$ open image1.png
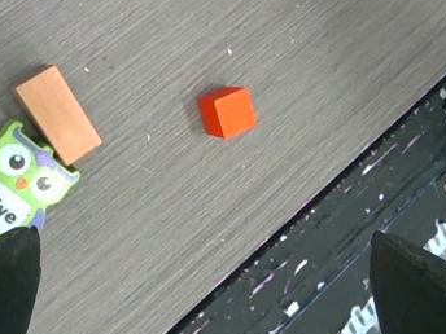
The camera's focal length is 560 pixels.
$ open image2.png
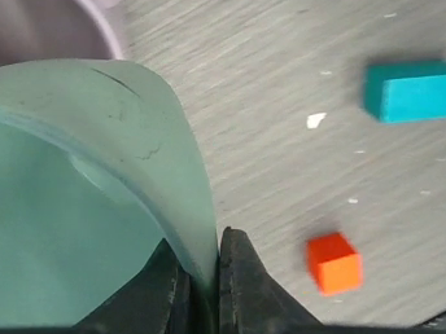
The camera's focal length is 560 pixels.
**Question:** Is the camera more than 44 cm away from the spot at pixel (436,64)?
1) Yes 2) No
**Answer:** 2) No

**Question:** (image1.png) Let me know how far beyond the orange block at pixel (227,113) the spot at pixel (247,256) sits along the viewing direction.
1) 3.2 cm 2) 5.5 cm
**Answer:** 2) 5.5 cm

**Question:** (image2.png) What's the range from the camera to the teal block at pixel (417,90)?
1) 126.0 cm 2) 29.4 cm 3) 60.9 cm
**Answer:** 2) 29.4 cm

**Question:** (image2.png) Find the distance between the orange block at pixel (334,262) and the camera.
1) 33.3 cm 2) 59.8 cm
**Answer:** 1) 33.3 cm

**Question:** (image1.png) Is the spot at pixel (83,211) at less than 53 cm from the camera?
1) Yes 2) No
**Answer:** 1) Yes

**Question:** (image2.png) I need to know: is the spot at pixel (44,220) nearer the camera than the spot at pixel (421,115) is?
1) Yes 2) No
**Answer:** 1) Yes

